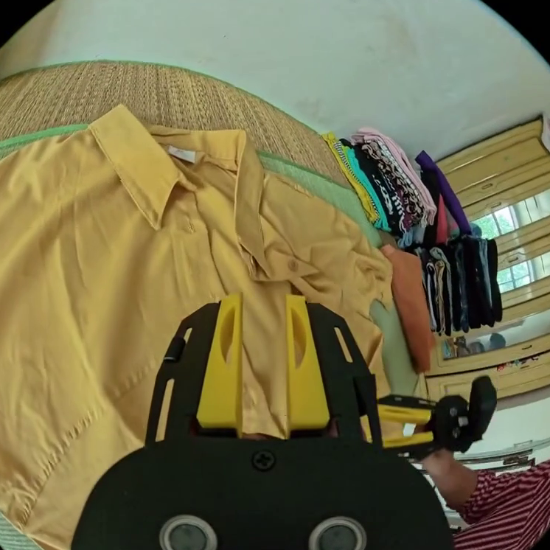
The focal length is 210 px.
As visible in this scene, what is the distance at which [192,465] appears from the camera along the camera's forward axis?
3.7 centimetres

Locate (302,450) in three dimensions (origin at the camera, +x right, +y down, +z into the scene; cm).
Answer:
(0.8, 4.6, 4.3)

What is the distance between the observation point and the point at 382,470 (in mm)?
36

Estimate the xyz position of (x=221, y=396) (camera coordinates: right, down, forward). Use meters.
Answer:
(-0.019, 0.042, 0.064)

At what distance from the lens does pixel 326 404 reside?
2.43 inches

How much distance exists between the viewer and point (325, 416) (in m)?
0.058

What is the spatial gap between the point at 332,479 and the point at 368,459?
0.012 metres

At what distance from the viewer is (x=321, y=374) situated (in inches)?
2.86

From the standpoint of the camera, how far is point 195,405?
0.195ft

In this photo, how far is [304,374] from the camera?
7.3cm

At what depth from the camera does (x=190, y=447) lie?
41mm

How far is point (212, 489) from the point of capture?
0.032 m

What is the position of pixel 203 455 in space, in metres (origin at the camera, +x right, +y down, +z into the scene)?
(-0.019, 0.048, 0.040)
